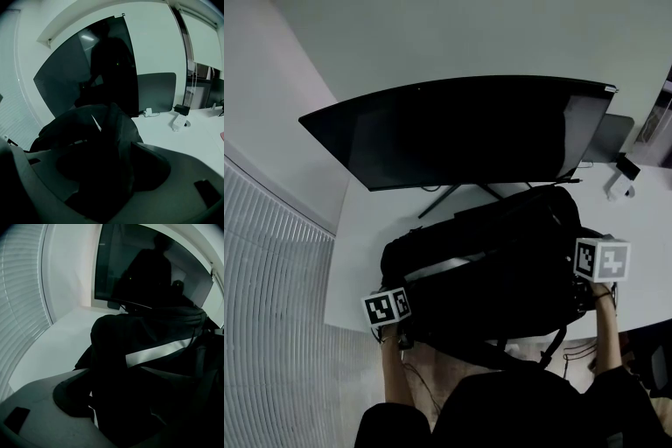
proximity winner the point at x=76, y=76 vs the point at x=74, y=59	point at x=74, y=59
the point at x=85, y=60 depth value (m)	0.17
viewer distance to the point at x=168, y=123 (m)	0.30
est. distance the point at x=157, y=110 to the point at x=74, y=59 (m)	0.50
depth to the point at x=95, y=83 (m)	0.22
